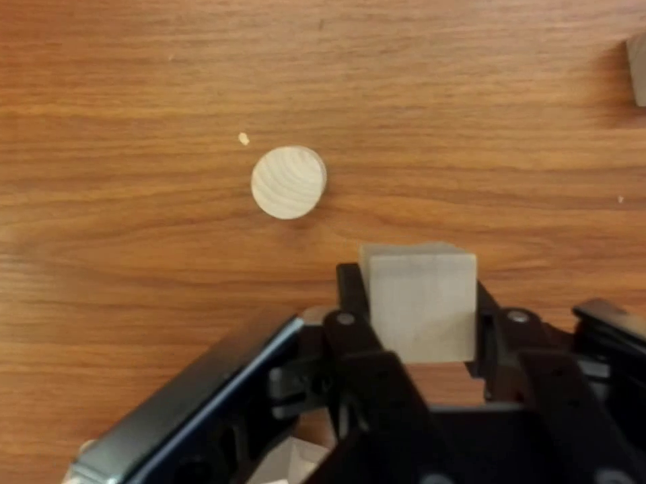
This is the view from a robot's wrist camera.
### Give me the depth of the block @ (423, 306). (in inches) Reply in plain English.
Along the camera's viewing axis, the block @ (423, 306) is 5.7 in out.

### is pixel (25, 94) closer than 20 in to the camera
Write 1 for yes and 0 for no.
1

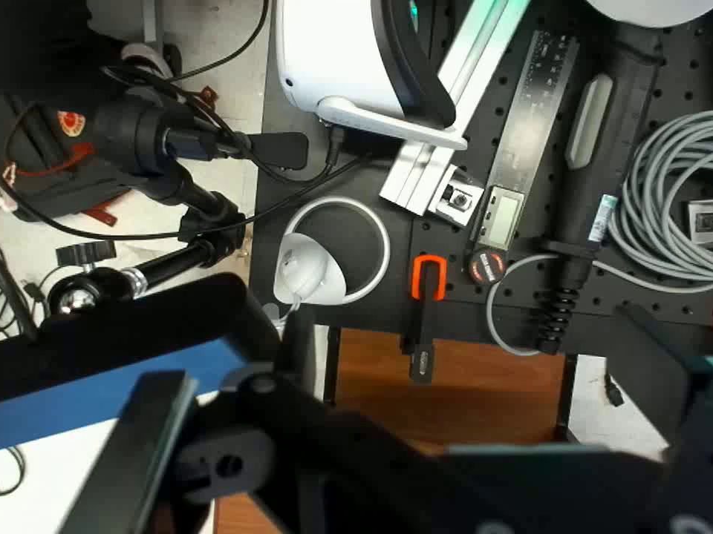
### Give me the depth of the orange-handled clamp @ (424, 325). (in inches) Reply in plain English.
Along the camera's viewing axis, the orange-handled clamp @ (424, 325) is 18.3 in out.

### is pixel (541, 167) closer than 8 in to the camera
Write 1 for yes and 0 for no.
0

